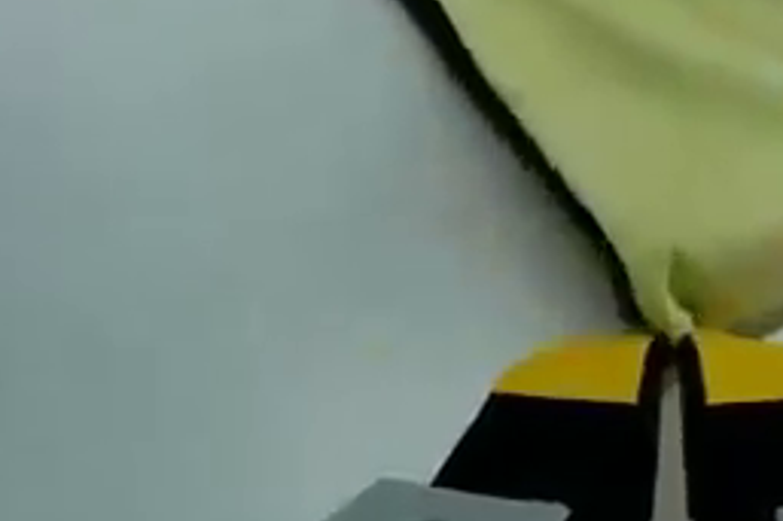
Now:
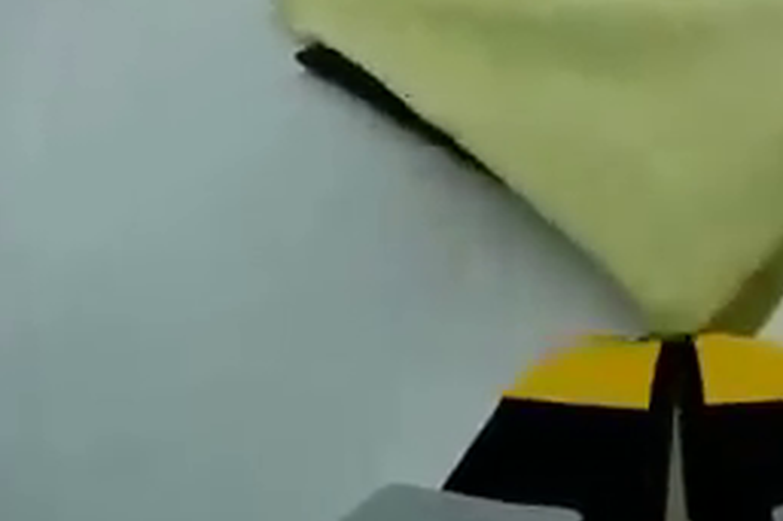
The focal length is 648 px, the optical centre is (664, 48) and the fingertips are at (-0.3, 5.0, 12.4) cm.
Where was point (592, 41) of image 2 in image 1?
[656, 77]
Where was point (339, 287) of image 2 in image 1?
[341, 202]
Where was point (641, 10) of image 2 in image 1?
[708, 67]
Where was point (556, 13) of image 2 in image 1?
[629, 31]
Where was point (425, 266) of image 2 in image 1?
[432, 218]
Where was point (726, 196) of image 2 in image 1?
[736, 255]
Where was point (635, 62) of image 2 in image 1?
[690, 106]
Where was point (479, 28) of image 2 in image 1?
[552, 12]
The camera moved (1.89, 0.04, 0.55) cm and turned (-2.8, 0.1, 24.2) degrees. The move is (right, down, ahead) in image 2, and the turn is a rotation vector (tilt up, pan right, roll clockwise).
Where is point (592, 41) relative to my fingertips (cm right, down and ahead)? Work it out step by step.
In image 1: (656, 77)
Lens distortion: small
Without the rotation = (656, 77) rotated by (2.8, -0.1, -24.2) degrees = (661, 47)
Parallax in x = 661 - 592 = 69 px
Pixels from centre = 661 - 664 = -3 px
Depth = (focal length · move right - pixels from centre · move ahead) / parallax = (648 · 1.89 - (-3) · 0.55) / 69 = (1224.72 - (-1.65)) / 69 = 1226.37 / 69 = 17.8 cm
Right of the camera = (x - centre x) · depth / focal length = (592 - 664) · 17.8 / 648 = -2.0 cm
Down from the camera = (y - centre y) · depth / focal length = (41 - 48) · 17.8 / 648 = -0.2 cm
From the fingertips = (right, down, depth) - fingertips = (-2.0, -0.2, 17.8) - (-0.3, 5.0, 12.4) = (-1.7, -5.2, 5.4) cm
If I closed now, would that point be between the fingertips? no
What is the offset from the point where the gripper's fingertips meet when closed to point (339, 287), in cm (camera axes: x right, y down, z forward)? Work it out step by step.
In image 1: (341, 202)
Lens distortion: too large to triangulate
Depth ≈ 13.8 cm
Right of the camera ≈ -8.1 cm
Down from the camera ≈ 5.9 cm
From the fingertips = (right, down, depth) - fingertips = (-8.1, 5.9, 13.8) - (-0.3, 5.0, 12.4) = (-7.8, 0.9, 1.4) cm
If I closed now, would that point be between the fingertips? no
